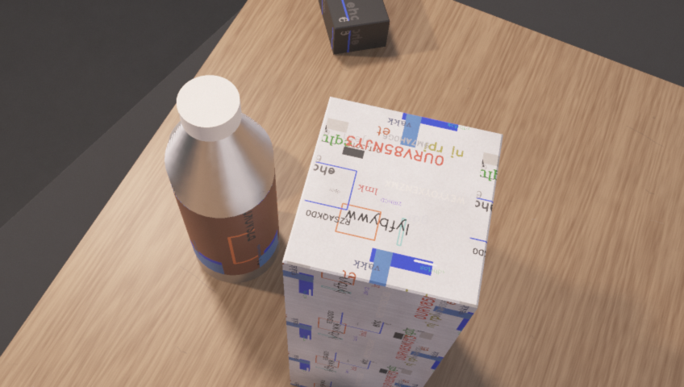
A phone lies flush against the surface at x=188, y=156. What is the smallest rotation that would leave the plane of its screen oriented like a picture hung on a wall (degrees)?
26°
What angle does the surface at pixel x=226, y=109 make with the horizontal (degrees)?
0°
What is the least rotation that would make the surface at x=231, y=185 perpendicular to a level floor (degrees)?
25°
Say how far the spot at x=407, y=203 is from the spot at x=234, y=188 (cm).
12.3 centimetres
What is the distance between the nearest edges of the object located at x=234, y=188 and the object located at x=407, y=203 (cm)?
3.2 centimetres
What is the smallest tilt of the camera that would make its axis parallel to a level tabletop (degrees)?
63°
